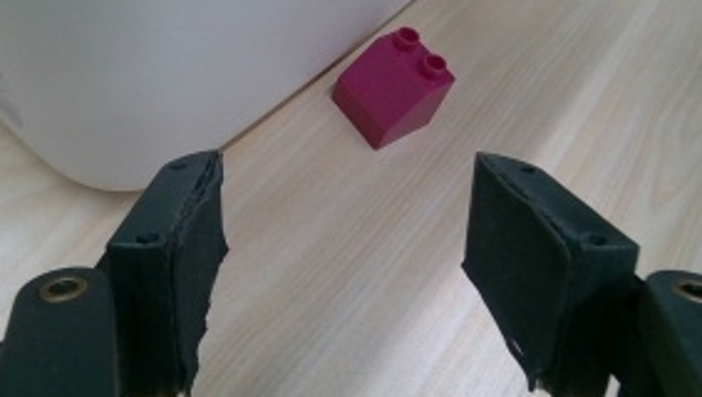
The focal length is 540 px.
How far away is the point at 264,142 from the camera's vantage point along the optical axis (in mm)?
209

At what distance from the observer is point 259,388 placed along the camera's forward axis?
16.4cm

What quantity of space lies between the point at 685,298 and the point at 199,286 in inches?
2.64

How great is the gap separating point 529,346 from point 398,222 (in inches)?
4.72

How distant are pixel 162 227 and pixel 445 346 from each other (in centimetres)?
13.4

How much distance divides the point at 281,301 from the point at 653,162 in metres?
0.187

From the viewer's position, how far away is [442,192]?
21.9 cm

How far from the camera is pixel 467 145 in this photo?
0.772 feet

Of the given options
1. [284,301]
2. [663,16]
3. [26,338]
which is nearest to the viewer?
[26,338]

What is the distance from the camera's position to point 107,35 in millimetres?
116

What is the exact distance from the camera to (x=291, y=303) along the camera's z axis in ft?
0.590

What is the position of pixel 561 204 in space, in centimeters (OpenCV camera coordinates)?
(3.2, 0.1, 8.7)

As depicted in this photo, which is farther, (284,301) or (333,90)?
(333,90)

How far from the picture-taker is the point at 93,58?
120 millimetres

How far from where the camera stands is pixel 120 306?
0.073m

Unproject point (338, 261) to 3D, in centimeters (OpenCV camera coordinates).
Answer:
(-0.5, 2.2, 19.2)

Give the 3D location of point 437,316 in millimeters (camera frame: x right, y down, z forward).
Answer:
(29, 41, 192)

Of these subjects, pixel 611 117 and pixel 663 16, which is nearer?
pixel 611 117

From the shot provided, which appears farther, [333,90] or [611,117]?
[611,117]

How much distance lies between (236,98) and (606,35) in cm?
22.6

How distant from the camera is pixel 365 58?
21.4cm

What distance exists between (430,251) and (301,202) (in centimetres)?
5.1

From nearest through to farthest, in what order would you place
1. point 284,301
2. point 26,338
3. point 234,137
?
point 26,338 < point 284,301 < point 234,137
